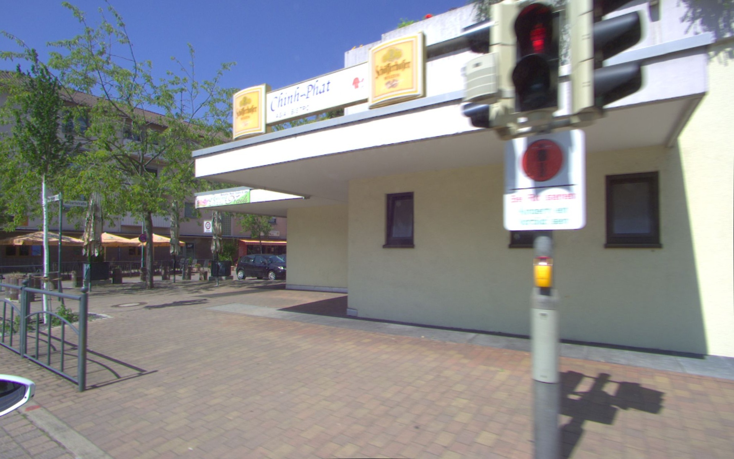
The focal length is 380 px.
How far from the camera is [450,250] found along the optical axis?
6554 mm

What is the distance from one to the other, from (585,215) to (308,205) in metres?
10.4

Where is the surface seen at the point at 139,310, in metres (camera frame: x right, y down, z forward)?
(-5.09, 1.59, 8.38)

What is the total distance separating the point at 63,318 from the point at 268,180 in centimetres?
478

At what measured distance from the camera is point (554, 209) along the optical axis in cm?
230

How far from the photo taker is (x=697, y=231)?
4828 mm

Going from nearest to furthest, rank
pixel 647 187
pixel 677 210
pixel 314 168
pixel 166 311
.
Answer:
pixel 677 210
pixel 647 187
pixel 314 168
pixel 166 311

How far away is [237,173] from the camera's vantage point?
6905 millimetres

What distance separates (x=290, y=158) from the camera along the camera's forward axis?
19.0 ft

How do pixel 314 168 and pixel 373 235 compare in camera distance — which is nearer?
pixel 314 168

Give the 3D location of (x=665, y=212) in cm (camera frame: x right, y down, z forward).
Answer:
(397, -30, 501)

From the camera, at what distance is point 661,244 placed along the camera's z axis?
5.05m

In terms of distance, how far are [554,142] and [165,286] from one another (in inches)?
593

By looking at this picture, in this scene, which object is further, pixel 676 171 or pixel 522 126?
pixel 676 171

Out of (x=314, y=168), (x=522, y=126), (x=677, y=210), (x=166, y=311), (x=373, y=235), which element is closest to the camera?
(x=522, y=126)

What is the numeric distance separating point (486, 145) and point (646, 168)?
2218 millimetres

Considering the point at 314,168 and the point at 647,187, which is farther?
the point at 314,168

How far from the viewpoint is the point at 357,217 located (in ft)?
25.0

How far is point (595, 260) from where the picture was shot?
5.42m

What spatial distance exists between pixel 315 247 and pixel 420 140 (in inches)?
317

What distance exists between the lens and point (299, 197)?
32.4 ft

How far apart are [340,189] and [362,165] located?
248 cm

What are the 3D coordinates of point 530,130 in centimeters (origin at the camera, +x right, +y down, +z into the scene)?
(107, -67, 248)
